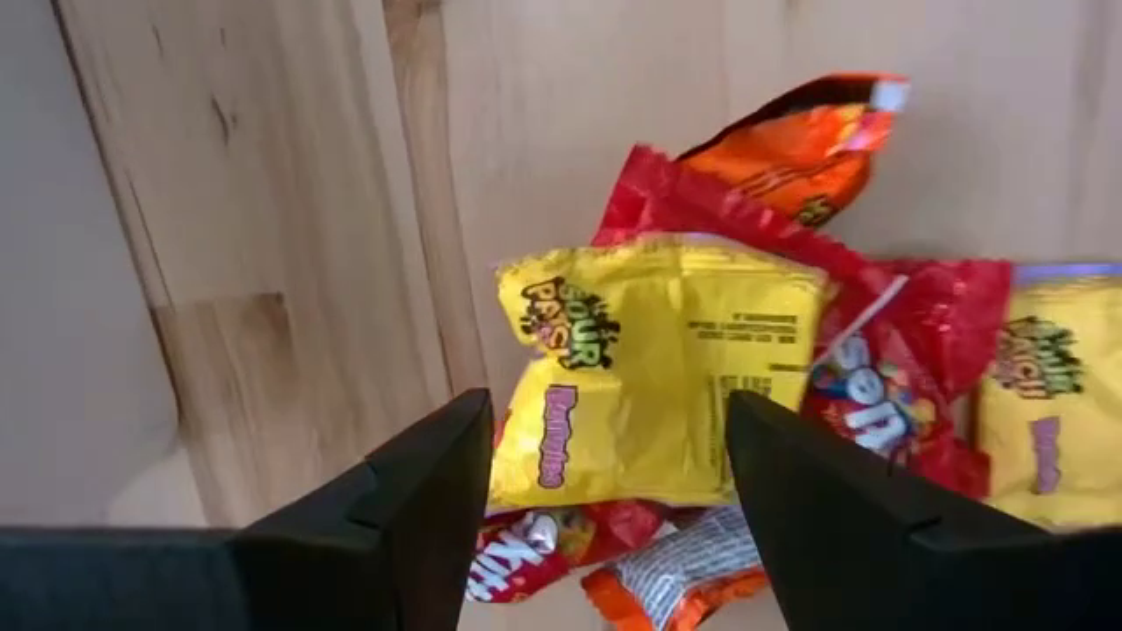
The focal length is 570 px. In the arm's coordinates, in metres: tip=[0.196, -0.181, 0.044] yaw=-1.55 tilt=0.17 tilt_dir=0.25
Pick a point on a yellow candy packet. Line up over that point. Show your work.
Yellow candy packet: pixel (668, 323)
Where the gripper would land: (614, 403)
Gap right in the picture ≈ 0.012 m
Gap up in the picture ≈ 0.015 m
Picture right, in the arm's axes = (cos(yaw), sin(yaw)) = (cos(-1.55), sin(-1.55)) = (0.021, -1.000)
Picture up, in the arm's axes = (-sin(yaw), cos(yaw)) = (1.000, 0.021)
Move = gap right * picture right + gap up * picture up = 0.012 * (0.021, -1.000) + 0.015 * (1.000, 0.021) = (0.015, -0.012) m
Target = tip + move = (0.196, -0.181) + (0.015, -0.012) = (0.211, -0.193) m
Length of the move = sqrt(0.015^2 + (-0.012)^2) = 0.019 m
Lined up before moving (within 0.02 m)? 0.019 < 0.02, so yes
